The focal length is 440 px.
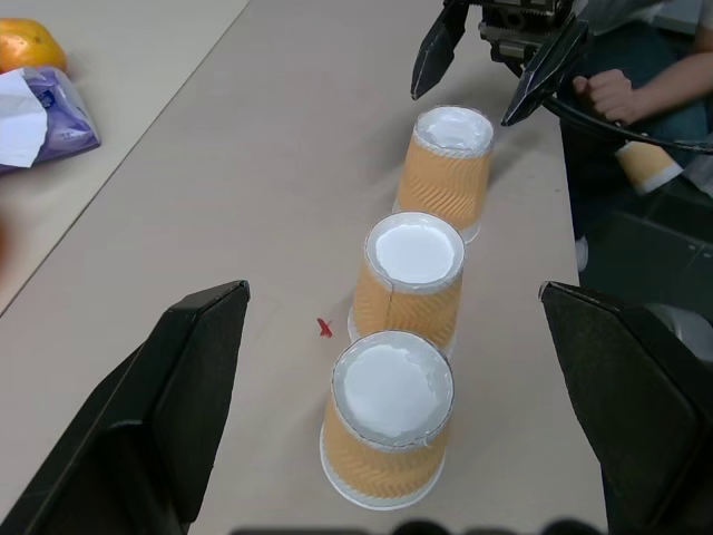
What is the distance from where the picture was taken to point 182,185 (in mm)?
367

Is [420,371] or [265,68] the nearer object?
[420,371]

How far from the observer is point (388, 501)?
8.55 inches

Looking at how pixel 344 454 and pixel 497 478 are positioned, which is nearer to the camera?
pixel 344 454

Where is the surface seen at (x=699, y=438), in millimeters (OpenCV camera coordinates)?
(46, 23, 59)

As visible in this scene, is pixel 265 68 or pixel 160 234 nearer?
pixel 160 234

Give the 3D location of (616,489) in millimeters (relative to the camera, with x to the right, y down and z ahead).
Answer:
(45, 39, 75)

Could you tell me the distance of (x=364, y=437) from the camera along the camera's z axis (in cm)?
17.0

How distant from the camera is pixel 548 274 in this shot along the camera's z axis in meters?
0.314

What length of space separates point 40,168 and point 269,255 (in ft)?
0.758

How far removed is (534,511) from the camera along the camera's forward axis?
21.9 centimetres

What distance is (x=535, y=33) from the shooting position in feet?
0.985

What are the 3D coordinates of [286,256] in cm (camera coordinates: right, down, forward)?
(-5.1, -0.8, 32.3)

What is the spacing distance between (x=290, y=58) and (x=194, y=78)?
0.106 metres

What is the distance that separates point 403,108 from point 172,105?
0.754 ft

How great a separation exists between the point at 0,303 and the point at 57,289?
36 mm

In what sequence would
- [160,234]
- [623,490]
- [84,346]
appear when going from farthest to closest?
[160,234]
[84,346]
[623,490]

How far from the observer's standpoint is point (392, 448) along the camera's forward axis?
0.168m

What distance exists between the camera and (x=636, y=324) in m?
0.074

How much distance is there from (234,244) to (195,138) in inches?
5.43

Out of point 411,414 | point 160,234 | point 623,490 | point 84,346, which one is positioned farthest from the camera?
point 160,234

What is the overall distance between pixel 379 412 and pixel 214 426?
10.4 cm

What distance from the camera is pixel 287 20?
1.763ft
